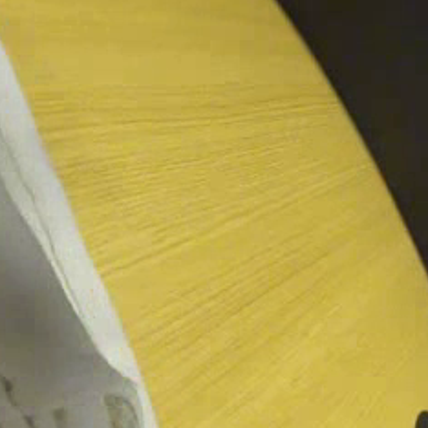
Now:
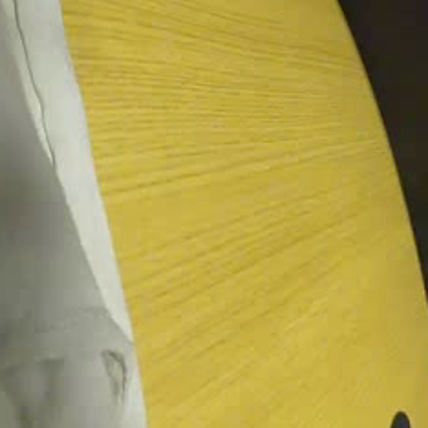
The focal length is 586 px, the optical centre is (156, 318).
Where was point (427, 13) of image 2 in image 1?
[379, 40]
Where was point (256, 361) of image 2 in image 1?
[263, 383]
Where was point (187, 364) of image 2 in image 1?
[199, 394]
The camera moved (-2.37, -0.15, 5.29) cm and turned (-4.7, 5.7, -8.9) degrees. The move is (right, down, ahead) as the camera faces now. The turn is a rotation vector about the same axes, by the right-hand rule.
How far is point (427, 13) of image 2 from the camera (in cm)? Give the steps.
In image 1: (379, 40)
Lens distortion: too large to triangulate
Depth ≈ 37.9 cm
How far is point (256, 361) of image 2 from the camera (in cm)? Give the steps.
In image 1: (263, 383)
Lens distortion: too large to triangulate
Depth ≈ 26.1 cm
